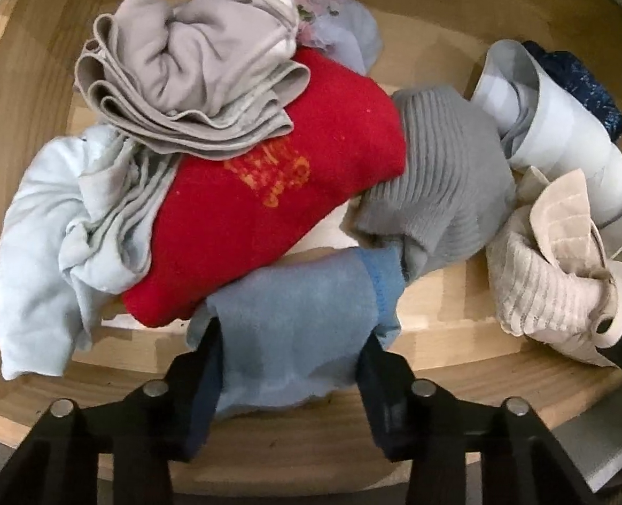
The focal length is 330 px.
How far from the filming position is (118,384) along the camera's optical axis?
134 millimetres

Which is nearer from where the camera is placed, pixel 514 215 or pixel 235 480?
pixel 235 480

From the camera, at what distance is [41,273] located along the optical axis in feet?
0.282

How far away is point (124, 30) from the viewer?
7.2 centimetres

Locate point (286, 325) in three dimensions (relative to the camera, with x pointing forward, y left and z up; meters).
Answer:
(0.106, 0.008, -0.024)

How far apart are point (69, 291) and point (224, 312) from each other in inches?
2.38

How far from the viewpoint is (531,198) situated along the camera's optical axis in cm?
14.0

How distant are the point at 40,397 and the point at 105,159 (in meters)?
0.123

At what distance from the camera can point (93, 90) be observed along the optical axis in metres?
0.075

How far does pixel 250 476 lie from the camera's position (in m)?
0.104

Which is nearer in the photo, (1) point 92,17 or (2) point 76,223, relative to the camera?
(2) point 76,223

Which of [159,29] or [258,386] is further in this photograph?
[258,386]

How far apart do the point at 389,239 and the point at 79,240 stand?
0.405ft

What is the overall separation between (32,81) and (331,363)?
175 millimetres

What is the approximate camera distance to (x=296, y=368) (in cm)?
10.8

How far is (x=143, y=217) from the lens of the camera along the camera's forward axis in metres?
0.099

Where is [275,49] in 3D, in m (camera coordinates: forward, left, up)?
(0.086, 0.010, 0.061)

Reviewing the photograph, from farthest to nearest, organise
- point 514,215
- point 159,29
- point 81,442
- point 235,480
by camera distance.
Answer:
point 514,215
point 235,480
point 159,29
point 81,442

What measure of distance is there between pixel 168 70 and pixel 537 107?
0.167 metres

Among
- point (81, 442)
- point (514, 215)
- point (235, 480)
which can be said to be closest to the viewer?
point (81, 442)

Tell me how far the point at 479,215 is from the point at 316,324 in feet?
0.282

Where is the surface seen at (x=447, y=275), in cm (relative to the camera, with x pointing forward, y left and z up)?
(16.6, -7.4, -1.3)

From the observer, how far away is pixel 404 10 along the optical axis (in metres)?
0.152
